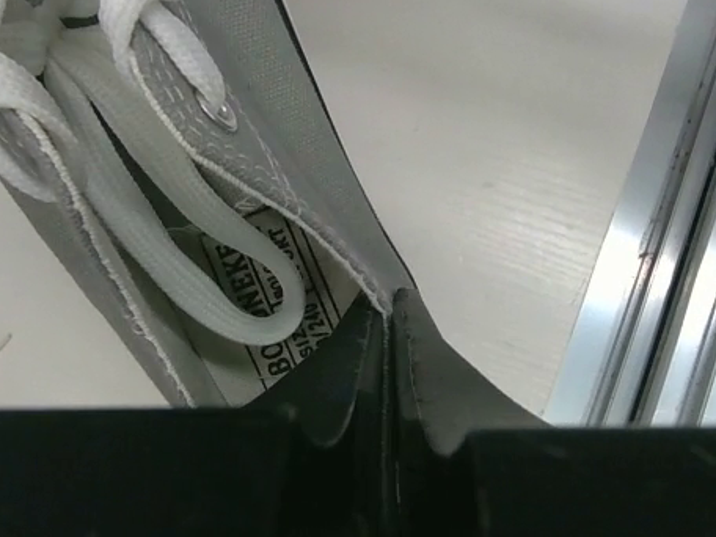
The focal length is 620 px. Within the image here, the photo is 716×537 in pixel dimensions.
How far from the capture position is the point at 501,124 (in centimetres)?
29.4

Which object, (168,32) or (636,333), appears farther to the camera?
(636,333)

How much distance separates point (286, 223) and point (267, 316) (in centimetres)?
2.2

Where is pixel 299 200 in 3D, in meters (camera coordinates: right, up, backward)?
(-0.012, 0.014, -0.128)

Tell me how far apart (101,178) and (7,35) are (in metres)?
0.03

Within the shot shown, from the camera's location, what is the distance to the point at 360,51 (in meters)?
0.31

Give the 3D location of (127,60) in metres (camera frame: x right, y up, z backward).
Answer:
(-0.041, 0.037, -0.108)

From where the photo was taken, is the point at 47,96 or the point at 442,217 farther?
the point at 442,217

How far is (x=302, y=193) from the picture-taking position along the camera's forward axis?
0.13 meters

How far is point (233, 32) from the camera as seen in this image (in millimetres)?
127

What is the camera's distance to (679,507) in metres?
0.03

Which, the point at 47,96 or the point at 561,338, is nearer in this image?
the point at 47,96

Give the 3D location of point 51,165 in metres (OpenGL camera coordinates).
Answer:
(-0.055, 0.018, -0.111)

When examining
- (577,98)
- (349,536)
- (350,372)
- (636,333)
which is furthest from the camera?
(577,98)

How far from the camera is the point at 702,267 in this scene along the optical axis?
266 millimetres

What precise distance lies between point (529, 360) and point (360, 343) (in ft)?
0.59

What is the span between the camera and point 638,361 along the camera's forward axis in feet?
0.87

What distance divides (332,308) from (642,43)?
9.41 inches

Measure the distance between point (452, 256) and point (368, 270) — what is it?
15.4cm

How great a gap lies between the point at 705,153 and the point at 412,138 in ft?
0.46

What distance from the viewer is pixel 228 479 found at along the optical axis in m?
0.03

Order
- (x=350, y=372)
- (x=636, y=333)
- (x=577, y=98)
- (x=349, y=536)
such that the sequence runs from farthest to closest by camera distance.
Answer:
(x=577, y=98) → (x=636, y=333) → (x=350, y=372) → (x=349, y=536)

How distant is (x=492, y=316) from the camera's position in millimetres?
277
